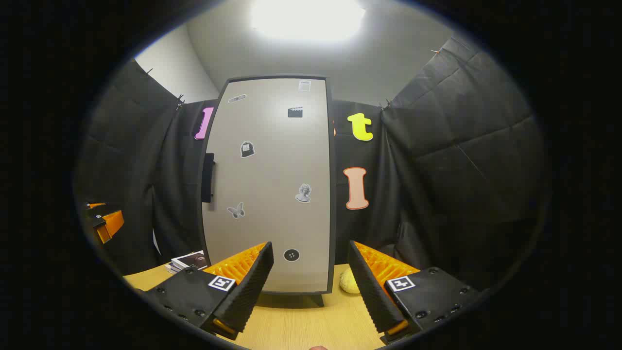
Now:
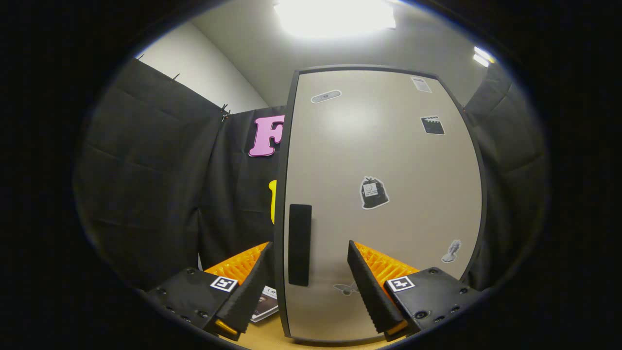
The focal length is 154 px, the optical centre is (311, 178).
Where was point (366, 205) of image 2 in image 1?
[242, 155]
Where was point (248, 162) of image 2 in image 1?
[193, 144]
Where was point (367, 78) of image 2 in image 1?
[267, 85]
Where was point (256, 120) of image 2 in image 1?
[204, 110]
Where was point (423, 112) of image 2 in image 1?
[293, 105]
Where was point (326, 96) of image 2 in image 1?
[237, 98]
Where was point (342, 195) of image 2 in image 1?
[231, 150]
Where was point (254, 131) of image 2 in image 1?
[201, 118]
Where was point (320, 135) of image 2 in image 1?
[227, 121]
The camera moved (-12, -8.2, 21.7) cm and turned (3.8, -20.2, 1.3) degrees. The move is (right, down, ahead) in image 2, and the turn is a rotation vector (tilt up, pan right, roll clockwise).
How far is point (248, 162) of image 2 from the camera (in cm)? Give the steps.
Match in image 1: (193, 144)
Lens distortion: too large to triangulate
Estimated depth: about 85.8 cm
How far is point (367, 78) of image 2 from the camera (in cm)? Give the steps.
Match in image 1: (267, 85)
Lens distortion: too large to triangulate
Estimated depth: about 25.0 cm
